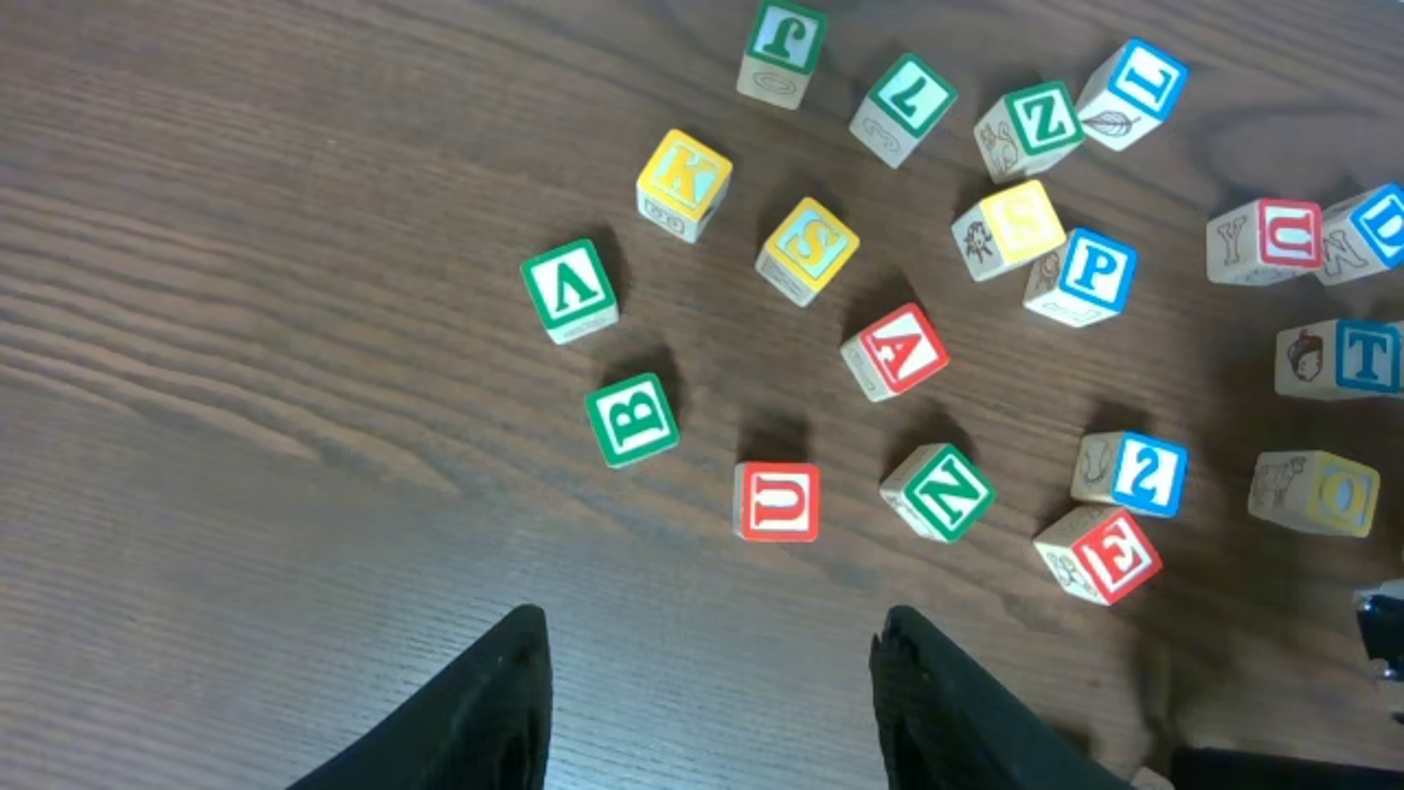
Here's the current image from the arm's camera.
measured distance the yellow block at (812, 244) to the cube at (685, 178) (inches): 2.3
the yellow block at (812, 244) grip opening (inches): 1.1
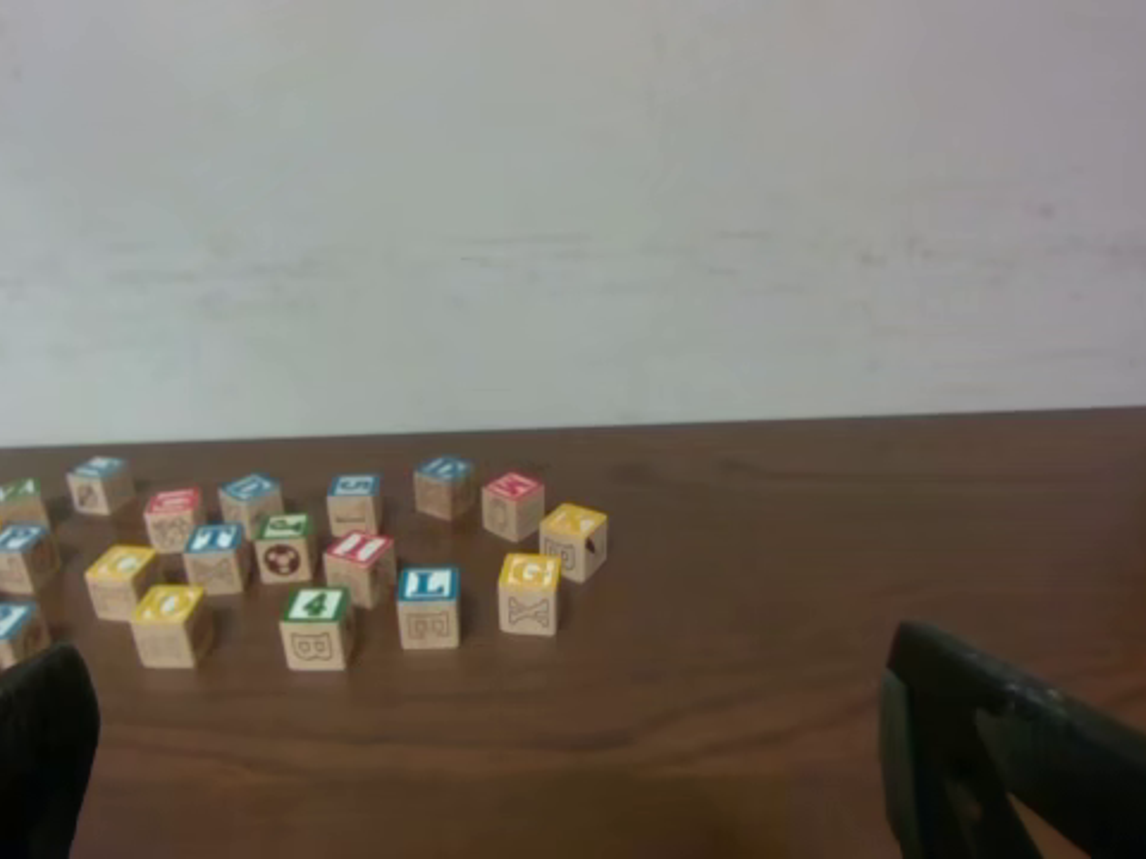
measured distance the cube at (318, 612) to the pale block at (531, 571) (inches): 4.4
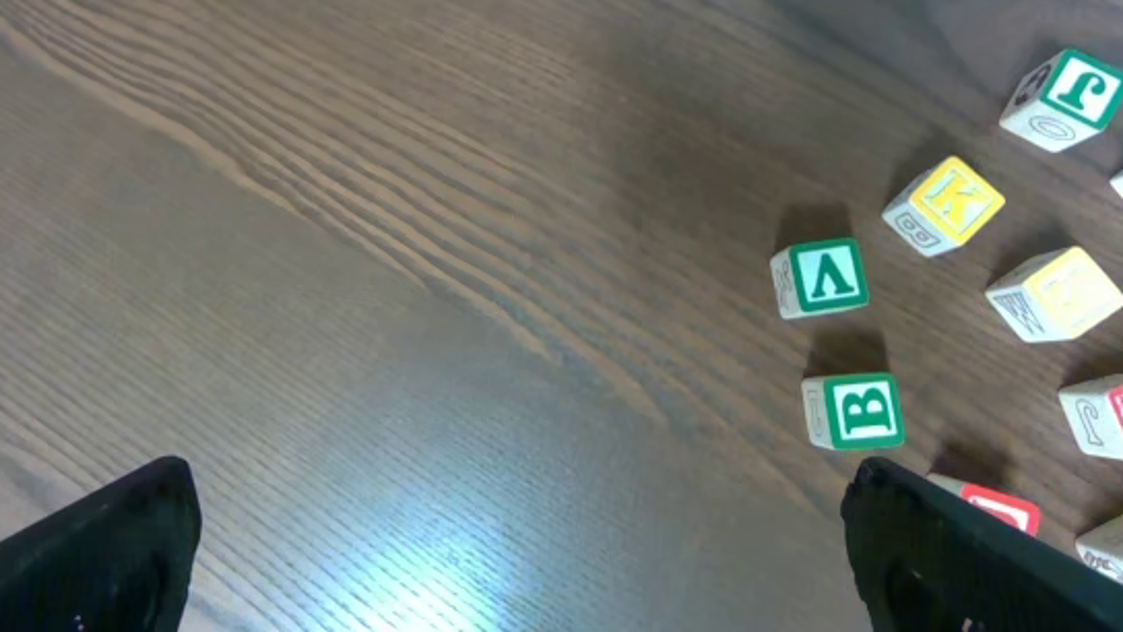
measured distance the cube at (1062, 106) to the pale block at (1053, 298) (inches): 3.4
